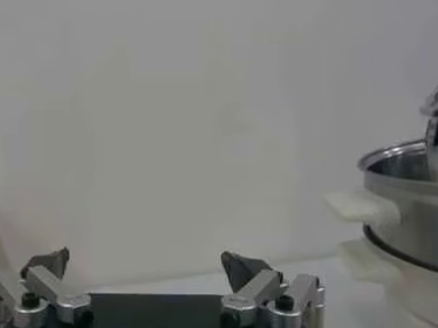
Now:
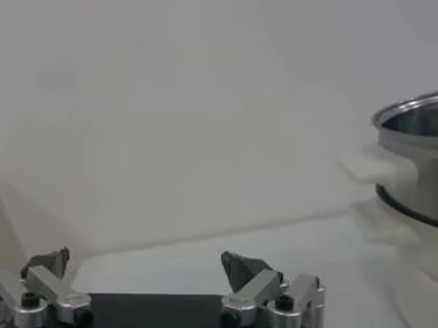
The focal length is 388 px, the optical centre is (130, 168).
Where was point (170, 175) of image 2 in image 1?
[166, 211]
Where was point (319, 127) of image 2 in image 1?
[310, 169]
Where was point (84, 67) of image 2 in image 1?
[87, 104]
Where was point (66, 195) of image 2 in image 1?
[63, 227]
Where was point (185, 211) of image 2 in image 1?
[180, 247]
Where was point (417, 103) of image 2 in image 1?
[400, 150]
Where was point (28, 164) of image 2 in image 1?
[27, 195]
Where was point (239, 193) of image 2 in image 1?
[233, 231]
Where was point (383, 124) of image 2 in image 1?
[369, 168]
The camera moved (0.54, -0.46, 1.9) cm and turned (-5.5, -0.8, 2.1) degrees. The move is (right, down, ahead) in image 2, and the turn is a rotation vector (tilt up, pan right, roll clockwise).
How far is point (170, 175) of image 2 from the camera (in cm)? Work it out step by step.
Match in image 1: (166, 211)
Lens distortion: small
Corrected for the turn = (166, 211) rotated by (5.5, 0.8, -2.1) degrees = (172, 172)
Parallax in y = 172 - 175 = -3 px, too small to triangulate
Depth ≈ 71.0 cm
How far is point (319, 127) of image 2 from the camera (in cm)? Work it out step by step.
Match in image 1: (310, 169)
Lens distortion: small
Corrected for the turn = (310, 169) rotated by (5.5, 0.8, -2.1) degrees = (317, 125)
Parallax in x = 317 - 319 = -2 px, too small to triangulate
Depth ≈ 65.6 cm
